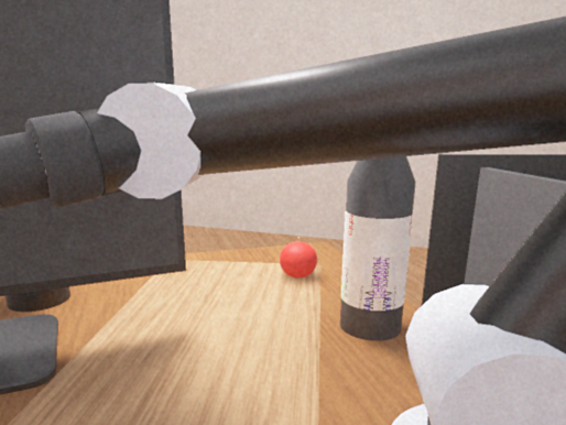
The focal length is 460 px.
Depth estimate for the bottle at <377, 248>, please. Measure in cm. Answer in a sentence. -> Relative to the camera, the bottle at <377, 248> sits at a depth of 53 cm.
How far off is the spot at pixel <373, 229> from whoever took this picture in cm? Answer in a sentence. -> From the viewpoint of this photo, the spot at pixel <373, 229> is 52 cm away.
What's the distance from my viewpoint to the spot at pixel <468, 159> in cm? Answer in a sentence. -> The spot at pixel <468, 159> sits 130 cm from the camera.
